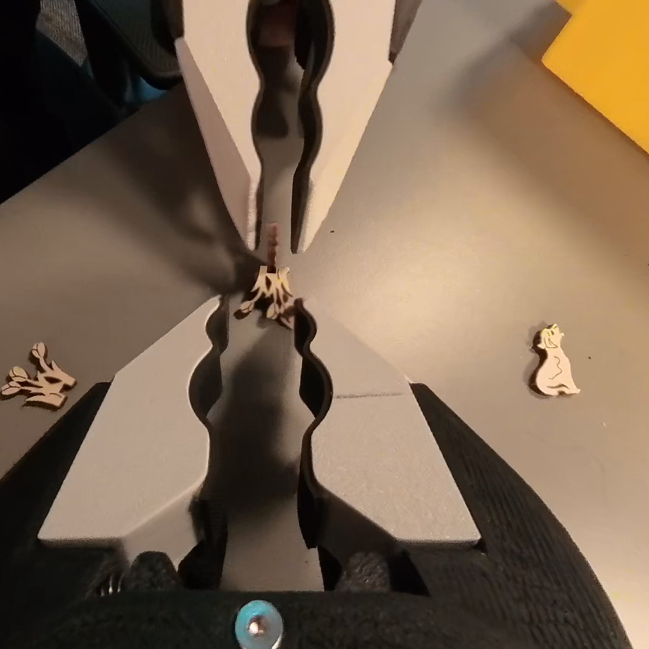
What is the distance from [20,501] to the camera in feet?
0.200

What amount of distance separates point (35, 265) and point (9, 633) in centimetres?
12.6

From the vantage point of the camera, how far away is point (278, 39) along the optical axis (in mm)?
191

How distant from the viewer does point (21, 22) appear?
28.5 cm

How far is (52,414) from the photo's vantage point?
12.2 centimetres

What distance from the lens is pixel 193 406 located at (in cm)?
8.6

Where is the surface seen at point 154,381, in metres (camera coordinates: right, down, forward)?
(-0.040, 0.013, 0.091)

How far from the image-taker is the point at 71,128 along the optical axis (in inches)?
12.88

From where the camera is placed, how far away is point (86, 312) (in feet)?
0.446

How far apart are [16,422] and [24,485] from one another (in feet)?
0.235

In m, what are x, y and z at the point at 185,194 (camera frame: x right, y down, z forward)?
(-0.058, -0.052, 0.163)

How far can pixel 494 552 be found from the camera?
6.5 centimetres

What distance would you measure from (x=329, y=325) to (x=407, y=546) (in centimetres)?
6.4

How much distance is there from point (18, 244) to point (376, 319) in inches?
5.40

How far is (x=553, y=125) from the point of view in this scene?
0.239 meters

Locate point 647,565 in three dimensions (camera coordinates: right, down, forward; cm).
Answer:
(11.4, 8.9, 16.8)

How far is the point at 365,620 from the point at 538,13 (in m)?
0.327
